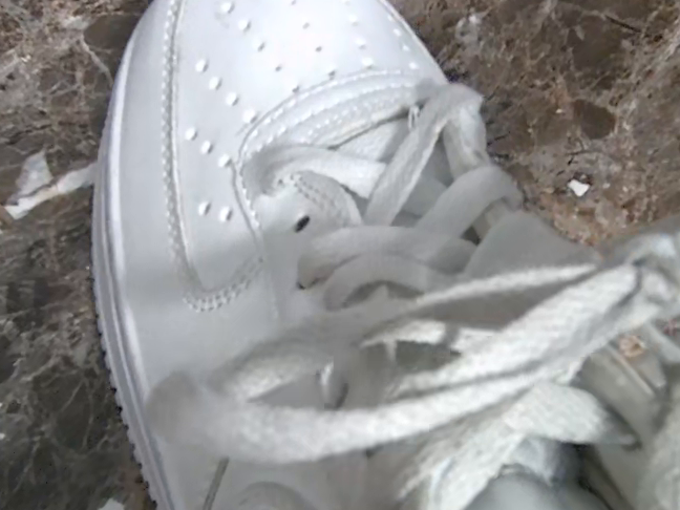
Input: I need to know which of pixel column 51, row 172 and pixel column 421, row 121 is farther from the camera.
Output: pixel column 51, row 172
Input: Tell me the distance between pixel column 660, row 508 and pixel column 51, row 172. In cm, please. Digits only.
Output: 17.8
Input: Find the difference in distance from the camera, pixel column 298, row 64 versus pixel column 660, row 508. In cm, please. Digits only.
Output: 7.4
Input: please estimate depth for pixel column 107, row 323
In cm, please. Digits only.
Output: 17.5
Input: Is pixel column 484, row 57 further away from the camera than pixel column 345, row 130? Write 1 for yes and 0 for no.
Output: 1
